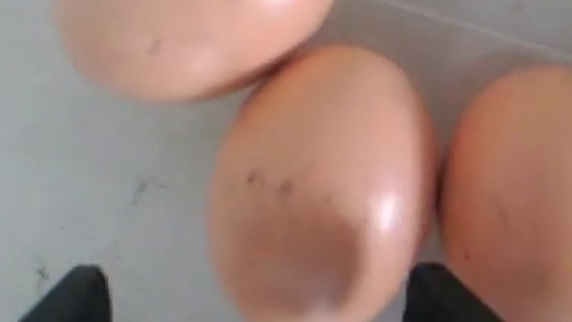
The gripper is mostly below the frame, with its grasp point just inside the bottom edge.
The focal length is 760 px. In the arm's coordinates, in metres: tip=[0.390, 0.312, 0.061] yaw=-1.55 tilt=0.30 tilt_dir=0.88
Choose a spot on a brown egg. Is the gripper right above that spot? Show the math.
Brown egg: at (323, 183)
Spot straight below the gripper: (278, 281)
Offset right in the picture ≈ 0.007 m
Offset up in the picture ≈ 0.018 m
Picture right, in the arm's axes = (cos(yaw), sin(yaw)) = (cos(-1.55), sin(-1.55)) = (0.021, -1.000)
Picture up, in the arm's axes = (-sin(yaw), cos(yaw)) = (1.000, 0.021)
Move = offset right × picture right + offset up × picture up = 0.007 × (0.021, -1.000) + 0.018 × (1.000, 0.021) = (0.018, -0.007) m
Target = tip + move = (0.390, 0.312) + (0.018, -0.007) = (0.408, 0.305) m
Length of the move = √(0.018² + (-0.007)²) = 0.019 m
Lined up (within 0.02 m)? 0.019 < 0.02, so yes
